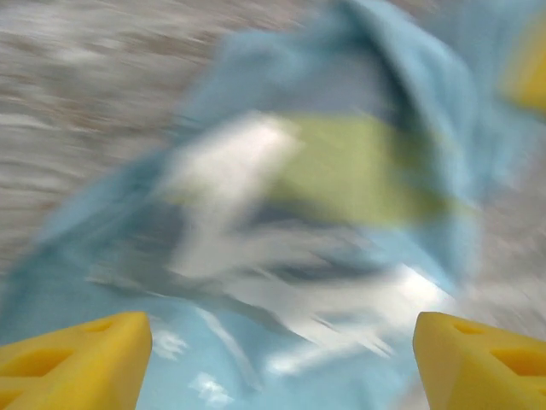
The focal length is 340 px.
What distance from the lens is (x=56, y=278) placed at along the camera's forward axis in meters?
0.216

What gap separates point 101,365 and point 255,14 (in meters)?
0.401

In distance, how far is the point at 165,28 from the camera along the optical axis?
0.332 m

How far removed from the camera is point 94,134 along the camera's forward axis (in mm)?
266

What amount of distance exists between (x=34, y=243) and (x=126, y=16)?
0.233m

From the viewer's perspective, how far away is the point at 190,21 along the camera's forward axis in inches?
13.61

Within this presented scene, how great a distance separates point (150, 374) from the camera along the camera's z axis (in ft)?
0.643

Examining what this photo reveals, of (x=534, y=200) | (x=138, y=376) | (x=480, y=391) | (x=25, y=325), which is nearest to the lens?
(x=480, y=391)

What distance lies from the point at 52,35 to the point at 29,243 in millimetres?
188

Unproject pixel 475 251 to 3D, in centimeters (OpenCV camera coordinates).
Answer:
(20.5, 4.7, 34.2)

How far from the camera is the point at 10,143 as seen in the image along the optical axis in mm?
243

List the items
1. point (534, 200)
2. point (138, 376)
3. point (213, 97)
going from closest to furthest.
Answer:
point (138, 376) < point (213, 97) < point (534, 200)

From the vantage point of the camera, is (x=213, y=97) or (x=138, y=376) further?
(x=213, y=97)

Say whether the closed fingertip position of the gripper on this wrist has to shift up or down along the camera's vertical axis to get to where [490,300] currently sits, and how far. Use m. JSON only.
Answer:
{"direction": "down", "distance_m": 0.057}

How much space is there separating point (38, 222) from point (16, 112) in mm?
94

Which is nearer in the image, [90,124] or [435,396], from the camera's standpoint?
[435,396]

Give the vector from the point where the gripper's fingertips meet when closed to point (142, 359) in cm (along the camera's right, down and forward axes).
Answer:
(-3.8, 0.7, -0.3)

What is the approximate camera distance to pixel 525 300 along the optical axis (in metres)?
0.337

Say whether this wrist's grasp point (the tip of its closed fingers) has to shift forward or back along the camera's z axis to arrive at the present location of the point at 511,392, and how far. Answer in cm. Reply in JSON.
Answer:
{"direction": "back", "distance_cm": 3.6}

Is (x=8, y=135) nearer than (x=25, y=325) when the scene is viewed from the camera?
No

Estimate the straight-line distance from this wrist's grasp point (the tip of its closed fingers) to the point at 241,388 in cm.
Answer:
14.7

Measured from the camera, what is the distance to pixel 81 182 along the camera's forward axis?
0.248 m

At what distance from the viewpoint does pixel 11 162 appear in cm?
23.8

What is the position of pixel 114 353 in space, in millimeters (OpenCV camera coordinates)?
(-37, 34, 76)

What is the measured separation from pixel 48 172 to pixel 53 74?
92 mm

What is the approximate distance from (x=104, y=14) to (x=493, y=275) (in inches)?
18.17

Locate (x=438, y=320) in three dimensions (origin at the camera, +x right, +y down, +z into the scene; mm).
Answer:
(40, 29, 83)
